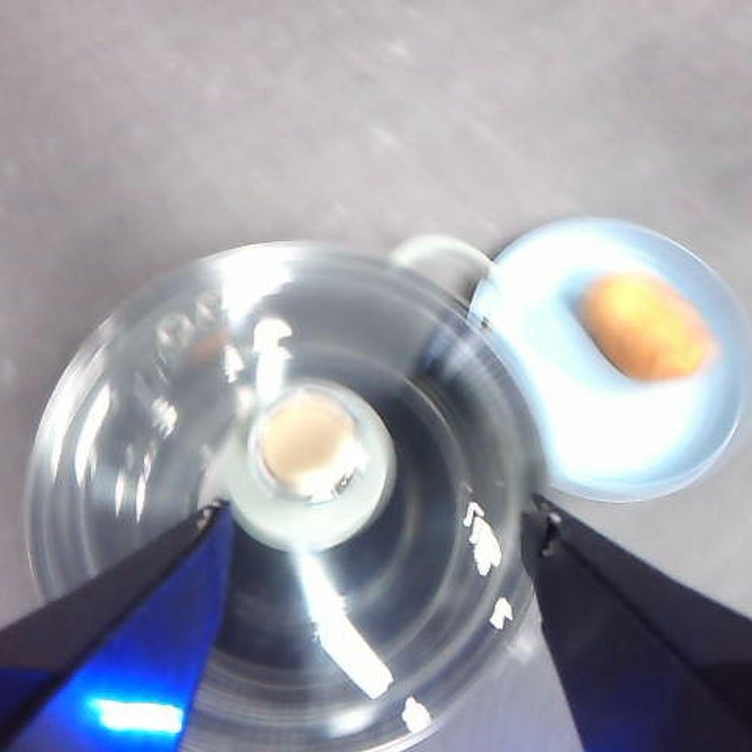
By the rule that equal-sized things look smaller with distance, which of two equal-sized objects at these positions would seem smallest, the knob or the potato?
the potato
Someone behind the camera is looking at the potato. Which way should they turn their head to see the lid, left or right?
left
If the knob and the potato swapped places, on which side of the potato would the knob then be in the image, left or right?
right
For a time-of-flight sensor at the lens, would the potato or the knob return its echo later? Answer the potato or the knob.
the potato
